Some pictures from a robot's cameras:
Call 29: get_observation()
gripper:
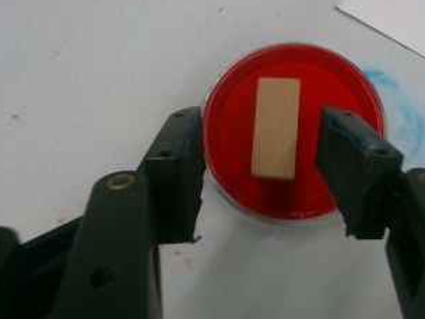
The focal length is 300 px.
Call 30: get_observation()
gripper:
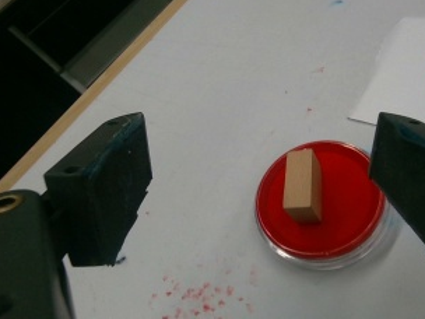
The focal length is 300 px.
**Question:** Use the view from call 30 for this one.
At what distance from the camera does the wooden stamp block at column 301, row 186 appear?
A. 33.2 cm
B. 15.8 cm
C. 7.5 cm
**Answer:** B

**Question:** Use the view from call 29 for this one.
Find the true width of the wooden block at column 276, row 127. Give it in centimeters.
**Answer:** 1.4 cm

